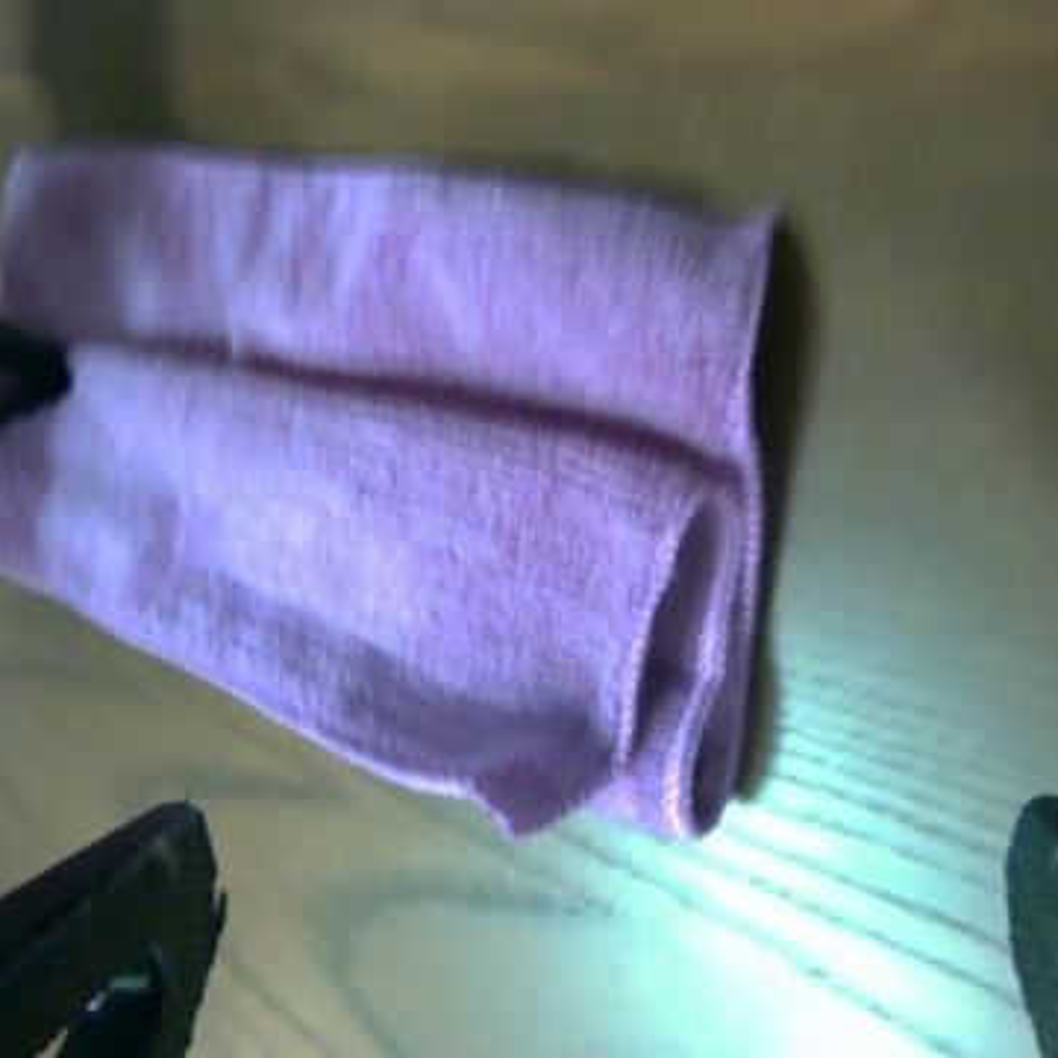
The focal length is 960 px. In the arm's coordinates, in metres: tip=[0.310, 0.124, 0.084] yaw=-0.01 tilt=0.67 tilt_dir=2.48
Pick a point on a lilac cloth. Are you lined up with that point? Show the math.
Lilac cloth: at (383, 483)
Going straight down, the gripper lands at: (873, 698)
Offset right in the image ≈ -0.108 m
Offset up in the image ≈ 0.039 m
Image right, in the arm's axes = (cos(yaw), sin(yaw)) = (cos(-0.01), sin(-0.01)) = (1.000, -0.010)
Image up, in the arm's axes = (-sin(yaw), cos(yaw)) = (0.010, 1.000)
Move = offset right × image right + offset up × image up = -0.108 × (1.000, -0.010) + 0.039 × (0.010, 1.000) = (-0.108, 0.040) m
Target = tip + move = (0.310, 0.124) + (-0.108, 0.040) = (0.202, 0.164) m
Distance to move = √((-0.108)² + 0.040²) = 0.115 m
Lined up (within 0.02 m)? 0.115 ≥ 0.02, so no
